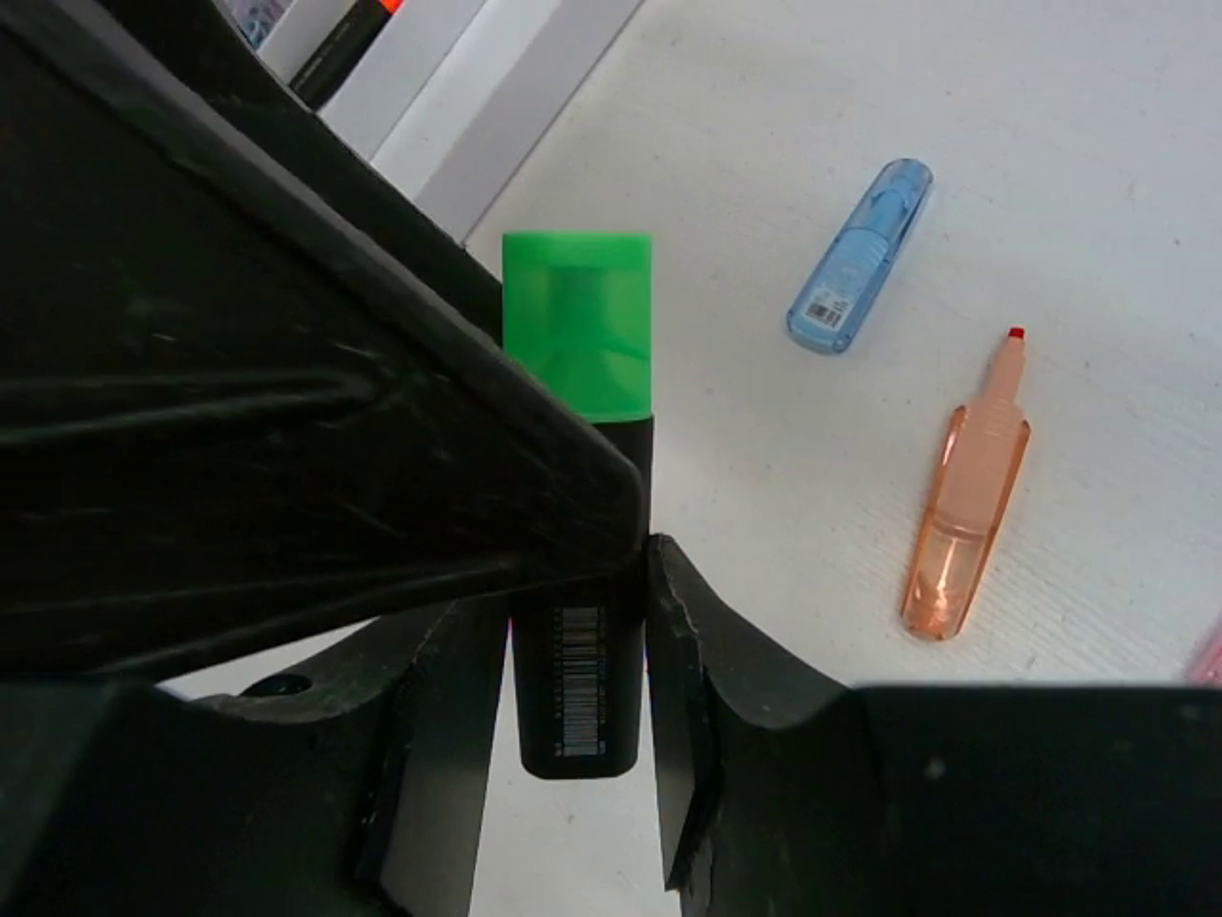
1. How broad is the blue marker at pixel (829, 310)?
Approximately 2.3cm
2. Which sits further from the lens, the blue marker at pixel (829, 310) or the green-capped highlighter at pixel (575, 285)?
The blue marker
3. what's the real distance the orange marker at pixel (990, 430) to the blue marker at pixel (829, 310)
Approximately 7.4cm
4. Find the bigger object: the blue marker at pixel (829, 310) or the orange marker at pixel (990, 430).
The orange marker
